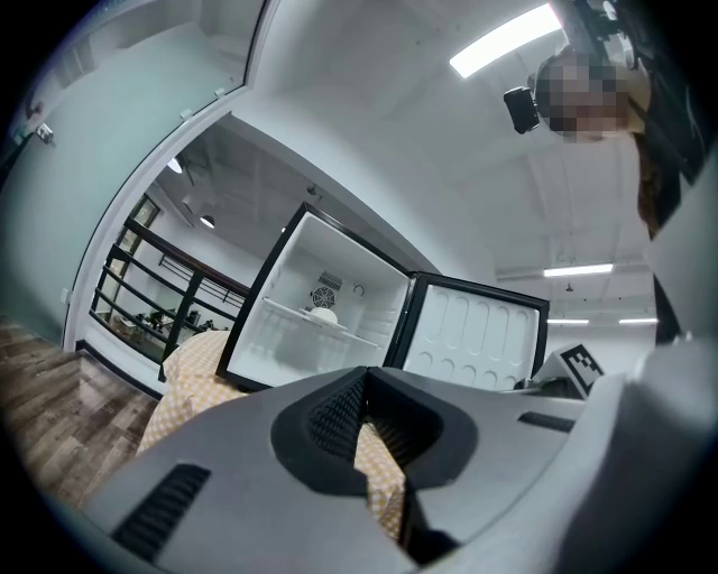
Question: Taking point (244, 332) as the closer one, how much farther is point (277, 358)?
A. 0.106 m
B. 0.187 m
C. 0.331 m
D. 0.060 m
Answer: B

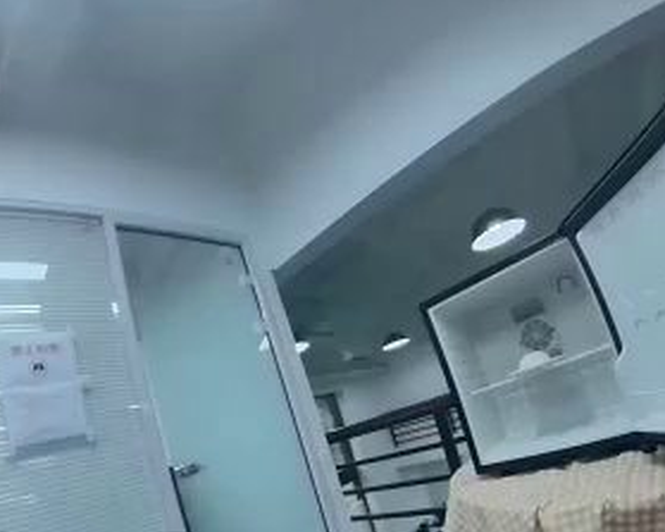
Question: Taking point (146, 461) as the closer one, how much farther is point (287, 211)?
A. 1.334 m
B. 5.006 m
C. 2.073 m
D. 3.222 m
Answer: A

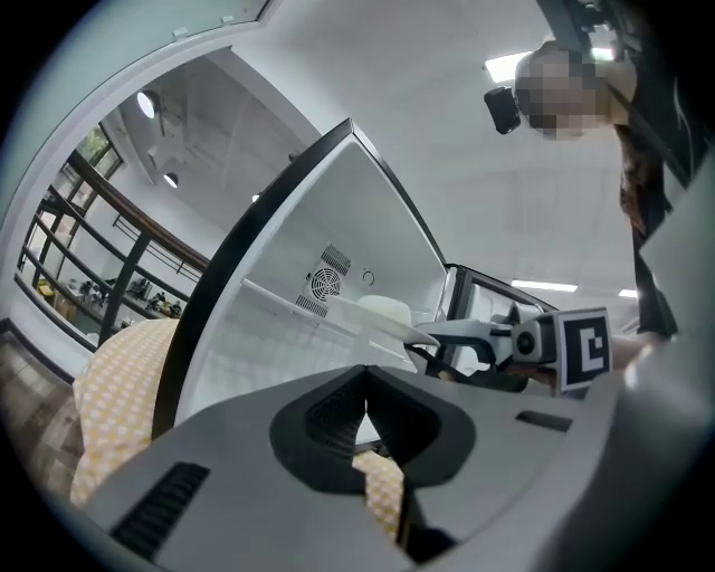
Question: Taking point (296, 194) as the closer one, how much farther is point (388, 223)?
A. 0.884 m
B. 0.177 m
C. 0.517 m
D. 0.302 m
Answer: B

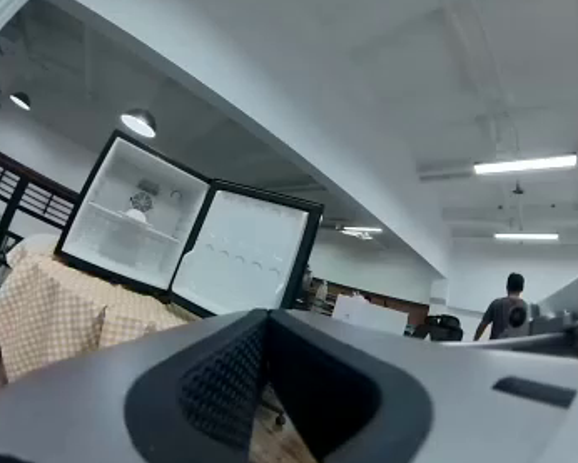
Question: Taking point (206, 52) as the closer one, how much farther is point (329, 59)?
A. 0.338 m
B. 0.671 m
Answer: B

